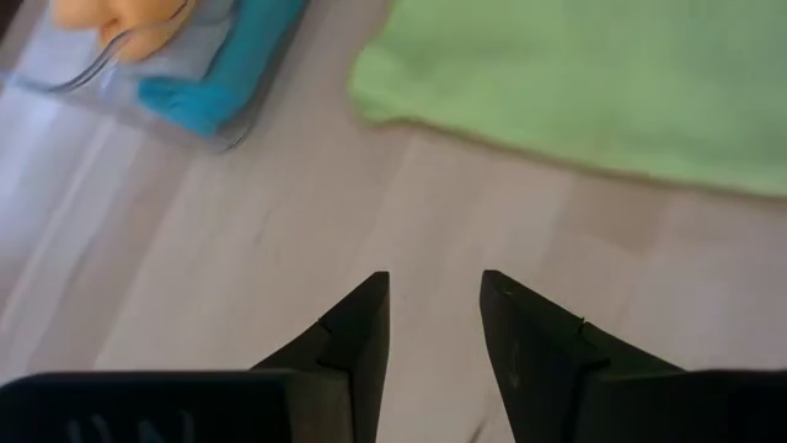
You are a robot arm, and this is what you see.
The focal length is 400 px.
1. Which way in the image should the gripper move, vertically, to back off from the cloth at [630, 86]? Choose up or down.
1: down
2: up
1
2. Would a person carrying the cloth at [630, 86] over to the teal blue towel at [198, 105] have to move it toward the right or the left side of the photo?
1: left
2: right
1
